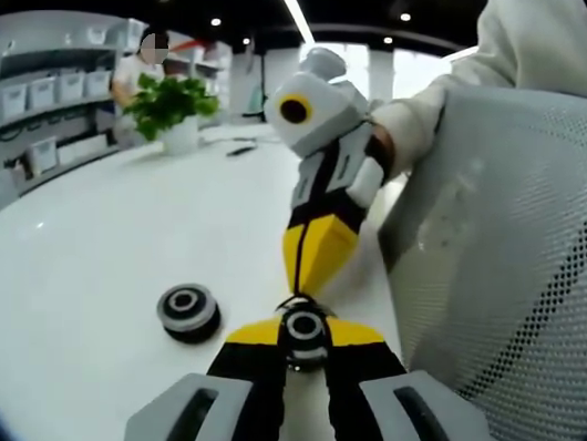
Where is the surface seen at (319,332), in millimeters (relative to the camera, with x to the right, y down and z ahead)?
(14, 62, 118)

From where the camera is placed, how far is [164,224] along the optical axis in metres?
0.28

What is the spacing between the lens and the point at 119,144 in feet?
6.14

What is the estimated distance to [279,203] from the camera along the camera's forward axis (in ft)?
1.10

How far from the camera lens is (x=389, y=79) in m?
4.18

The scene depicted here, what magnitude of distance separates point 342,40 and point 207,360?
18.723 ft

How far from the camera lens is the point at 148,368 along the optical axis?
4.15 inches

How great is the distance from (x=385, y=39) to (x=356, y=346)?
564.2cm

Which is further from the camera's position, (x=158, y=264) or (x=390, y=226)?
(x=390, y=226)

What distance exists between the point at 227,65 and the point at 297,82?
4978 mm

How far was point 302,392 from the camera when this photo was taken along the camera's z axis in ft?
0.34

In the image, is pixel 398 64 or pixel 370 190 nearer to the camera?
pixel 370 190

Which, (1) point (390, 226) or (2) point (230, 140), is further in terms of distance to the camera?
(2) point (230, 140)

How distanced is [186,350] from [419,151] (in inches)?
10.52

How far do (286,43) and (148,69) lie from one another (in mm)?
4378

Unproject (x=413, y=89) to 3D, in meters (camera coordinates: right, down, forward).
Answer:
(2.661, -2.899, 4.108)

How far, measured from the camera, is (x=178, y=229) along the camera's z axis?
0.870 feet

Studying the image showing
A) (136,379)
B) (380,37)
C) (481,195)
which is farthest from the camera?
(380,37)

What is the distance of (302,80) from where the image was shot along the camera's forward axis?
0.16m

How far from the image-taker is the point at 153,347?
0.397 ft

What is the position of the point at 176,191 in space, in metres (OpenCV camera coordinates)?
(-0.215, -0.052, 0.390)

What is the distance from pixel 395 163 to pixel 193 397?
231 millimetres

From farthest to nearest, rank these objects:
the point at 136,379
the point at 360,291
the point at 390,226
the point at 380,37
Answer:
the point at 380,37 → the point at 390,226 → the point at 360,291 → the point at 136,379
